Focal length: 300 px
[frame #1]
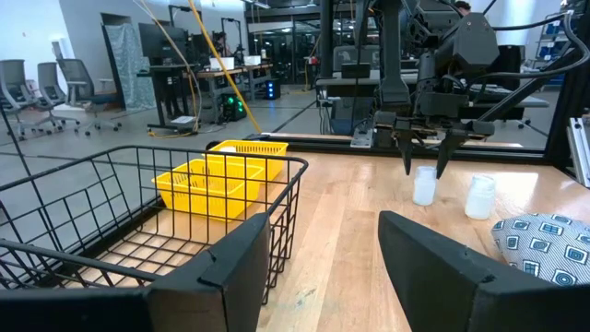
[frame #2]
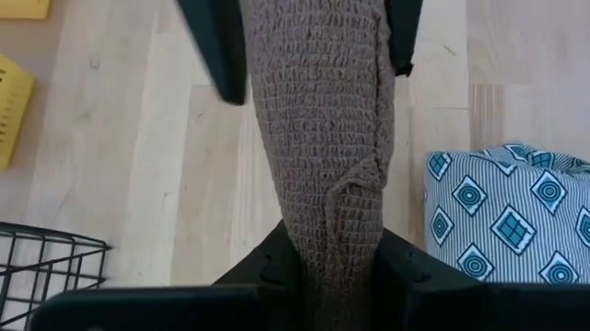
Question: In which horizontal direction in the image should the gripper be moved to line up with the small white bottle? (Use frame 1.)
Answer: right

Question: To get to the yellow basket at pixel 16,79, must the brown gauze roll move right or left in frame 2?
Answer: left

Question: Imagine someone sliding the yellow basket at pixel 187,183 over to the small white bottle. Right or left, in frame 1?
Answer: right

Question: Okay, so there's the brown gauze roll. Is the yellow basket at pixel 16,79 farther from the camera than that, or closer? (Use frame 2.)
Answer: farther

